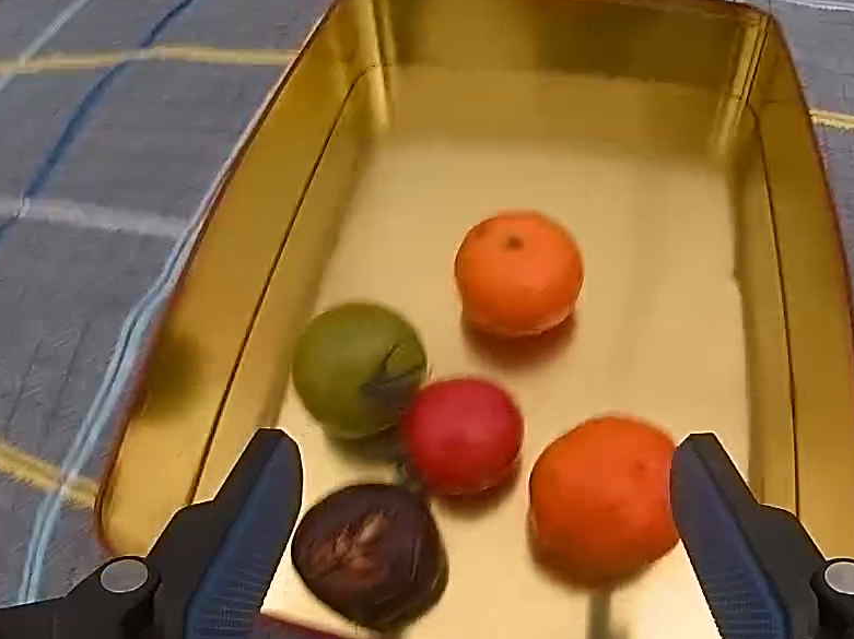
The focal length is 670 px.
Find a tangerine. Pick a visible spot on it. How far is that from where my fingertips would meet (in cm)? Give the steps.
Where the fingertips would meet: pixel (481, 438), depth ≈ 13.1 cm
Tangerine: pixel (519, 261), depth ≈ 19.1 cm
Ahead = object depth - fingertip depth = 19.1 - 13.1 = 6.0 cm
Right of the fingertips ≈ 1.1 cm
Down from the fingertips ≈ -3.5 cm
Straight-line distance = √(ahead² + right² + down²) = √(6.0² + 1.1² + (-3.5)²) = 7.0 cm
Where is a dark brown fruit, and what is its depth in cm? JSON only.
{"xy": [367, 547], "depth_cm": 15.0}
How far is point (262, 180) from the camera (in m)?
0.209
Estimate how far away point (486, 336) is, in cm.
21.2
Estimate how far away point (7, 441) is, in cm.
18.7
